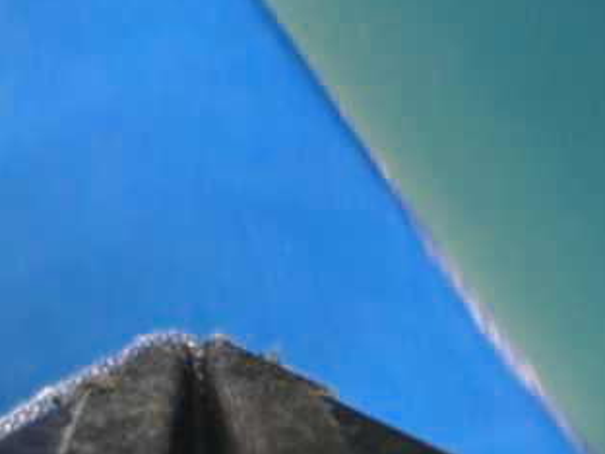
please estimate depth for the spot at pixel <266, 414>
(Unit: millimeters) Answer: 118 mm
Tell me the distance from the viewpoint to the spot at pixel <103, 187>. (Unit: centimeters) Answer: 35.1 cm
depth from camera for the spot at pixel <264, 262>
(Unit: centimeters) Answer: 34.8 cm
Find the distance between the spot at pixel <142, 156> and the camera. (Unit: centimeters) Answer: 35.7 cm
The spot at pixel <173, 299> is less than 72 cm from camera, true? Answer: yes
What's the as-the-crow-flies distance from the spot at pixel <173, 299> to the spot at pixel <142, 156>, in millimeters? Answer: 45 mm
